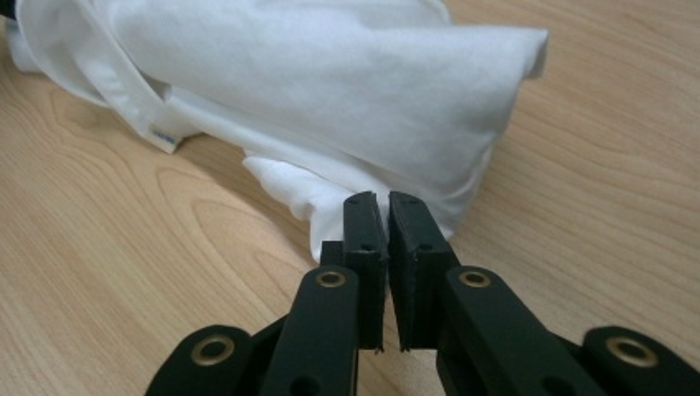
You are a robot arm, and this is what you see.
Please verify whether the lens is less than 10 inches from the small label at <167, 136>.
yes
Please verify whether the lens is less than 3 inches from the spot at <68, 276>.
no
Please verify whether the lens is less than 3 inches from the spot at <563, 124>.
no
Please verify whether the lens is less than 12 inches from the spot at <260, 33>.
yes
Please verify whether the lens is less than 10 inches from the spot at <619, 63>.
yes
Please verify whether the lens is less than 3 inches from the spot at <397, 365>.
no
